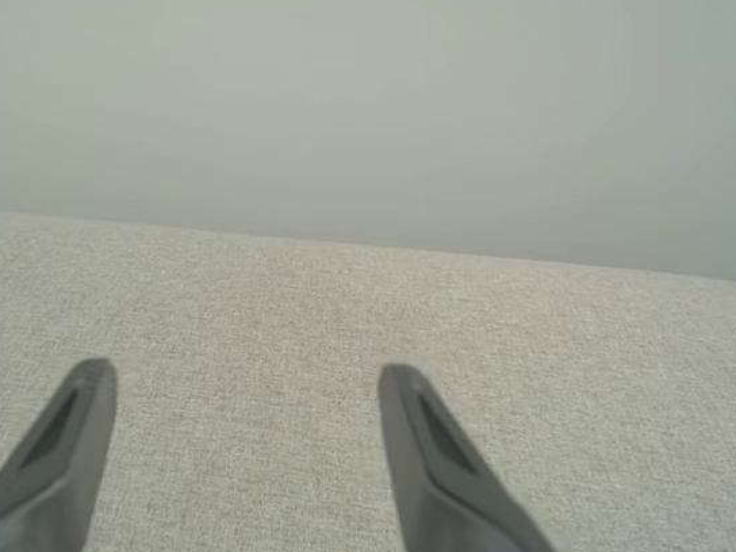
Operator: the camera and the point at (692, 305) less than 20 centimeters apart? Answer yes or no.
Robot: No.
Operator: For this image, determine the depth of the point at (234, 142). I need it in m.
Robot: 0.647 meters.
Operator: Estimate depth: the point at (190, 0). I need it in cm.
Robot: 57.6 centimeters.
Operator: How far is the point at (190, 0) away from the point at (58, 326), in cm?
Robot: 36.6 centimeters.
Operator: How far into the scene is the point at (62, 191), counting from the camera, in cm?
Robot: 67.7 centimeters.
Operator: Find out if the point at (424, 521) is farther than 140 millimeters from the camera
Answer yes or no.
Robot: No.
